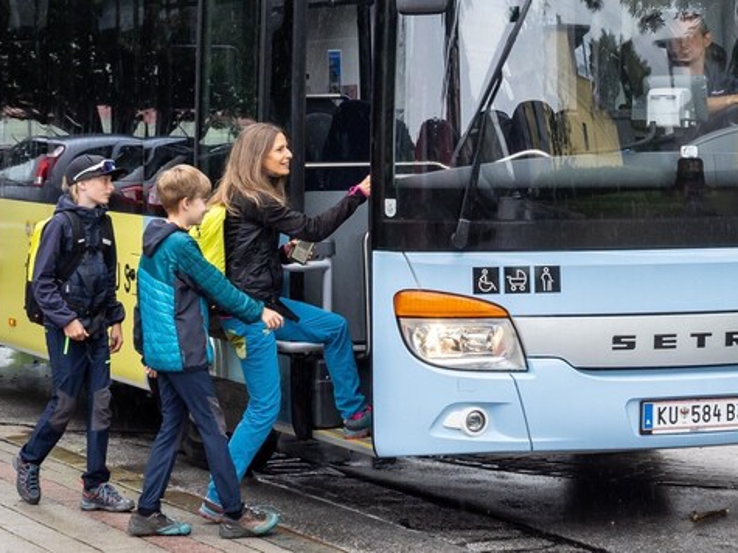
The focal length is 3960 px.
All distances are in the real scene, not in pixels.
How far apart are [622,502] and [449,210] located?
3467 mm

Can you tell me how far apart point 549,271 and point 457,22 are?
1.08 m

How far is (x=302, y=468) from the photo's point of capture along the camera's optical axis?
21019mm

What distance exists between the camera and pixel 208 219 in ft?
56.4

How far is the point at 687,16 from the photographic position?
1685cm

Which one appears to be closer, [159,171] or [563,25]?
[563,25]

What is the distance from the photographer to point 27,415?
25048mm

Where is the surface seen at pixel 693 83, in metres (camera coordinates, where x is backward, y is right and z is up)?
(-16.79, 1.38, 0.82)

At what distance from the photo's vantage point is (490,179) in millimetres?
16184

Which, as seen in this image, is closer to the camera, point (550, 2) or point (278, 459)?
point (550, 2)

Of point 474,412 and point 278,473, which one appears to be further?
point 278,473

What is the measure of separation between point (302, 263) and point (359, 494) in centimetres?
215

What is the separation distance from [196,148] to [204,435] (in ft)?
10.1

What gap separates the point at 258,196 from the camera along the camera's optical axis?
16957 mm

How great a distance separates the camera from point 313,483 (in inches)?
790

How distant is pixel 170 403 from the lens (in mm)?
16631

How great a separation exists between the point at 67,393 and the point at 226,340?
891 mm

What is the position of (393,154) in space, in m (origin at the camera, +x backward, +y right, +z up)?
(-16.31, 0.10, 0.50)

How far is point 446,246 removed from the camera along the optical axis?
637 inches

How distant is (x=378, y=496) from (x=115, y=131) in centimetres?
291

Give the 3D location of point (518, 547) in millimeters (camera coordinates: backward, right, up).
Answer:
(-16886, 636, -1155)
